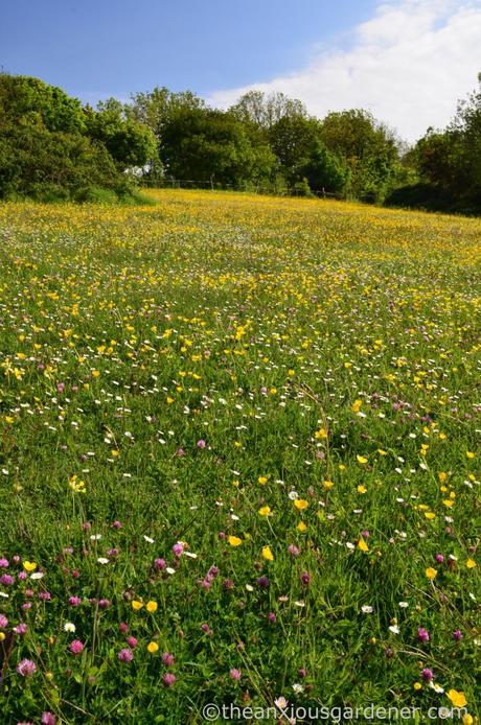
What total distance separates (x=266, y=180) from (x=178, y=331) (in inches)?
2252

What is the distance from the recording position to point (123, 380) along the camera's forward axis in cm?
489

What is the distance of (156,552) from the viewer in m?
2.69

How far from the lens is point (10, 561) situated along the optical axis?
101 inches

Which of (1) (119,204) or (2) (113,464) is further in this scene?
(1) (119,204)

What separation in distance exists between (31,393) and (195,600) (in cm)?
271

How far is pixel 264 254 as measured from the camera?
1380 centimetres

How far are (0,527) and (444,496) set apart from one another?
108 inches

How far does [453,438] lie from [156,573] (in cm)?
282

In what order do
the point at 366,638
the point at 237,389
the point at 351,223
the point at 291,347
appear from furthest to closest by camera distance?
the point at 351,223
the point at 291,347
the point at 237,389
the point at 366,638

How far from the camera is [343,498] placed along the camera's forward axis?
3236mm

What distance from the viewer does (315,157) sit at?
185 ft

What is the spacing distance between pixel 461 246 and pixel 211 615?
1865 cm

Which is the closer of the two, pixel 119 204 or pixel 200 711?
pixel 200 711

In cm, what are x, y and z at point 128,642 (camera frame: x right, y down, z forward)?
(-47, 118, 212)

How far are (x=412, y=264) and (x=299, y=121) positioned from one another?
6524 centimetres

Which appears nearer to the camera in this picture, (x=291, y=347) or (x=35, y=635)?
(x=35, y=635)

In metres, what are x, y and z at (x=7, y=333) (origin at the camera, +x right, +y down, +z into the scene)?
(-2.67, -0.33, 5.81)

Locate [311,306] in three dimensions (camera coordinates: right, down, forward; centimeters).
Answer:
(118, -94, 849)

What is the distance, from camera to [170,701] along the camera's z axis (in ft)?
6.37

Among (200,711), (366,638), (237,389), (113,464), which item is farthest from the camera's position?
(237,389)

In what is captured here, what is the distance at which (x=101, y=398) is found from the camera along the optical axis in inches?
175

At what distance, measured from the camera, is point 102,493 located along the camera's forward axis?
3.17 metres
